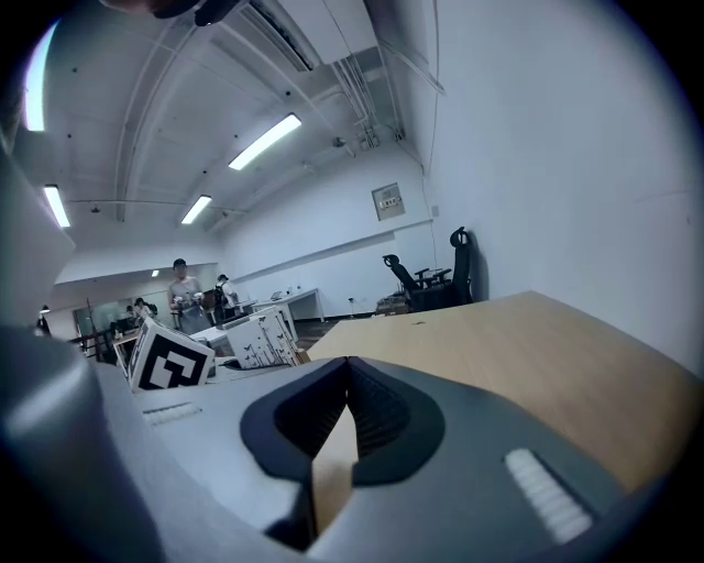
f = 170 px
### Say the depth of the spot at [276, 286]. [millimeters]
That's 3808 mm.

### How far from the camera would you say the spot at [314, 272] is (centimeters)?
336.7 cm.

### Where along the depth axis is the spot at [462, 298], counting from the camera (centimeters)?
The depth is 118.1 cm.

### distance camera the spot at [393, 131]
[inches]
83.9 in or so.

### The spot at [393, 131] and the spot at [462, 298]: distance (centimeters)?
The distance is about 269.0 cm.

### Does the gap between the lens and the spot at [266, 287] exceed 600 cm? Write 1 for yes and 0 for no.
0

